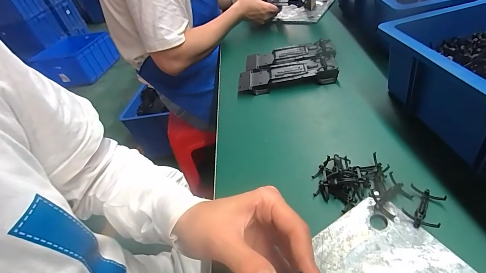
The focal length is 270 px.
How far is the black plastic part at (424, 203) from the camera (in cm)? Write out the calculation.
Endpoints: (401, 210), (440, 224)
True span ≈ 4.4 cm
Span in the image = √((440 − 401)² + (224 − 210)²) = 41 px
Distance from the camera = focal length × true span ÷ span in the image = 270 × 4.4 ÷ 41 = 29.0 cm
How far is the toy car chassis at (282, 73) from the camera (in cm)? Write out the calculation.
Endpoints: (237, 84), (339, 70)
True span ≈ 20.4 cm
Span in the image = √((339 − 237)² + (84 − 70)²) = 103 px
Distance from the camera = focal length × true span ÷ span in the image = 270 × 20.4 ÷ 103 = 53.5 cm
